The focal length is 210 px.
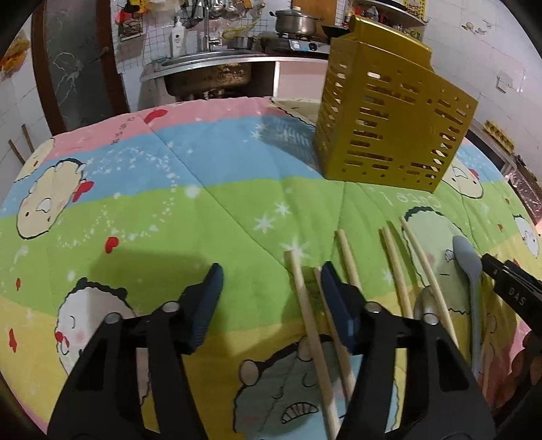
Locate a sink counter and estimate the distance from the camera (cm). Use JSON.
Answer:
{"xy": [210, 64], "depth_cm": 66.7}

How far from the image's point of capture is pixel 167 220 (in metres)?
0.15

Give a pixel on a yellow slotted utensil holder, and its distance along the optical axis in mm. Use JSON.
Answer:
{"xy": [389, 122], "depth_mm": 144}

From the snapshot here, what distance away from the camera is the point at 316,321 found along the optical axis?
0.11m

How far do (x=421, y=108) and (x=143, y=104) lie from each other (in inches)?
59.61

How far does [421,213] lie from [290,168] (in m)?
0.14

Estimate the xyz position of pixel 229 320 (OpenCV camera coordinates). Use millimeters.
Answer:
(-23, 60, 108)

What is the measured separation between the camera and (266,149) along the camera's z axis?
0.682 ft

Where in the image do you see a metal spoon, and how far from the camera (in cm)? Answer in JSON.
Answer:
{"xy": [424, 303], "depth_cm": 11.1}

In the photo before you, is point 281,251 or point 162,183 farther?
point 162,183

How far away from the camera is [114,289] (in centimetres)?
10.7

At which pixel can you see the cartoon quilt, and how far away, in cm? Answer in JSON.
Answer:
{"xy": [203, 210], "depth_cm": 15.5}

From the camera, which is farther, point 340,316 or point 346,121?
point 346,121

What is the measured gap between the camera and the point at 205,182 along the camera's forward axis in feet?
0.57

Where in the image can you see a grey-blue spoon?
(468, 267)

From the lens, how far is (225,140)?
0.21m

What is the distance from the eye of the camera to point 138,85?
953 millimetres

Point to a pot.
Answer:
(294, 20)

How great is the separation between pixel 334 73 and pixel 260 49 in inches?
48.55

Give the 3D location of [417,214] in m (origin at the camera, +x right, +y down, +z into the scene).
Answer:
(0.142, -0.002, 0.167)

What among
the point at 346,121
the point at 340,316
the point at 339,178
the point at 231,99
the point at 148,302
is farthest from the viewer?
the point at 231,99

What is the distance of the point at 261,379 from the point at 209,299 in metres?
0.05

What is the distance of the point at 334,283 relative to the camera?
94 millimetres
